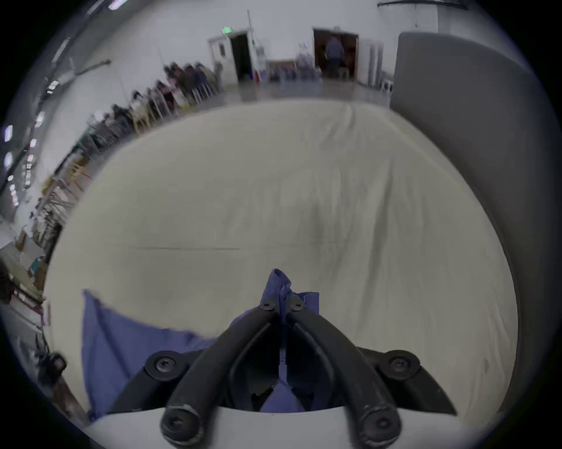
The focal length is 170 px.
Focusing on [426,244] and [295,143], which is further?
[295,143]

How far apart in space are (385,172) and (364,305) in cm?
31.9

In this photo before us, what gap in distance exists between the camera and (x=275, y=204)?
1.007 feet

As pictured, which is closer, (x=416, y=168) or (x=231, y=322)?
(x=231, y=322)

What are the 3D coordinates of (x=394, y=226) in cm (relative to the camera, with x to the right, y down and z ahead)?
(20.6, 0.4, 25.9)

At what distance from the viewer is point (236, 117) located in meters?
0.624

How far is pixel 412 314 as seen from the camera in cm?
17.1

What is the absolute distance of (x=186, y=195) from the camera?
1.148 ft

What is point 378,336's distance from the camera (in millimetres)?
166

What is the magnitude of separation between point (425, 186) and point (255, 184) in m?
0.427

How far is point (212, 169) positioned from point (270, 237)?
265 mm

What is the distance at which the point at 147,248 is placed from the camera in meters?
0.274

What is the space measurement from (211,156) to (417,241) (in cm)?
54.7

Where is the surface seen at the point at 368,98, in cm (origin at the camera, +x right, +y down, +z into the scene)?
(212.9, -308.8, 290.7)

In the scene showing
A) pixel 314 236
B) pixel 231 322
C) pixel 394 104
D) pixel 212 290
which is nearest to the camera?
pixel 231 322

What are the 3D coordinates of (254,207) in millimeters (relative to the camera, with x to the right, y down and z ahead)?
(-50, -32, 307)

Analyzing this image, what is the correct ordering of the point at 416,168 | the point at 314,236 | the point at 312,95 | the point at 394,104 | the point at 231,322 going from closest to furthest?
the point at 231,322 < the point at 314,236 < the point at 416,168 < the point at 394,104 < the point at 312,95

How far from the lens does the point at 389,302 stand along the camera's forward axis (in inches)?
7.47

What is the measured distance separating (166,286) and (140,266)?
94mm

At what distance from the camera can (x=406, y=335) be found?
156mm

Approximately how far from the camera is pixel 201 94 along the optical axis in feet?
10.830

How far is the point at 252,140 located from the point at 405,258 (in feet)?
1.621
